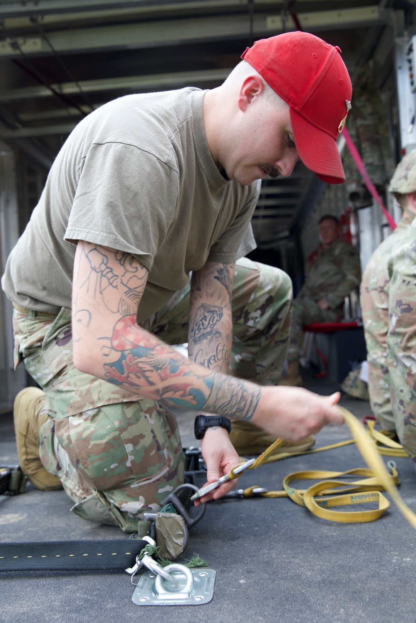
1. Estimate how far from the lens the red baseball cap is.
1.15 m
